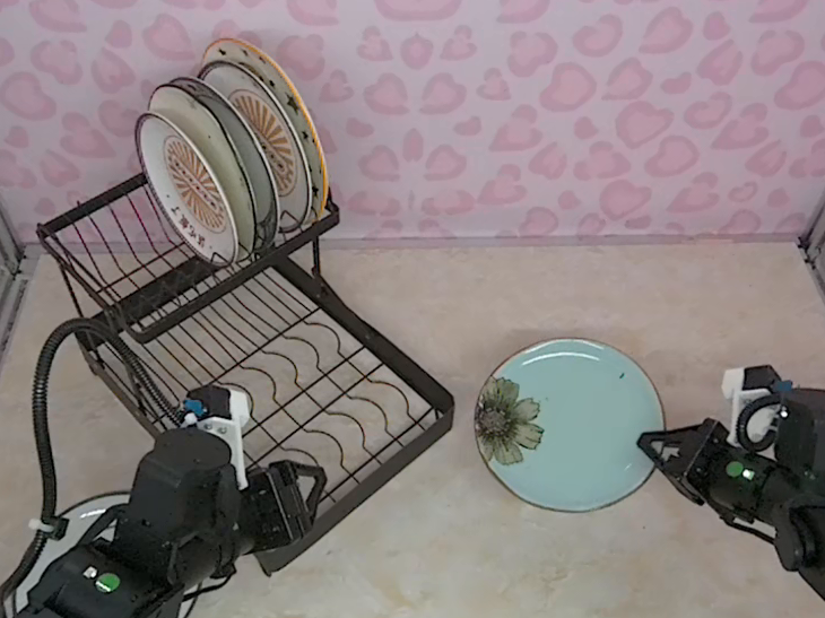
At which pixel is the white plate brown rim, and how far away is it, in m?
(197, 129), 0.868 m
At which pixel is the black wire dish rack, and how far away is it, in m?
(313, 381), 1.053 m
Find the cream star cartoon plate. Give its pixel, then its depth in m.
(217, 52), 0.902 m
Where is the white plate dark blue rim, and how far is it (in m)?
(245, 139), 0.828 m
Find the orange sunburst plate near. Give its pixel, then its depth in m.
(175, 182), 0.949 m
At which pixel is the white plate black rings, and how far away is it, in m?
(12, 591), 0.603 m
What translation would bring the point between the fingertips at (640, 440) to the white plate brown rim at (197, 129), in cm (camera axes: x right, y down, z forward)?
-46.0, -32.1, -1.6
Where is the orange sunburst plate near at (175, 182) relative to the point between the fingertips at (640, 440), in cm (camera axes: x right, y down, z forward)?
-50.1, -28.0, 6.5
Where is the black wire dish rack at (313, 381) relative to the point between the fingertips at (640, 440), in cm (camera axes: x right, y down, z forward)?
-35.3, -4.9, 16.9
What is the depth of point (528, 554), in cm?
93.1
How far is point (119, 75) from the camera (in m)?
1.054
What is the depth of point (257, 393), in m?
1.055
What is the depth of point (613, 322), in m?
1.139
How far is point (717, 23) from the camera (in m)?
1.005
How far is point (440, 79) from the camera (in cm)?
106.3
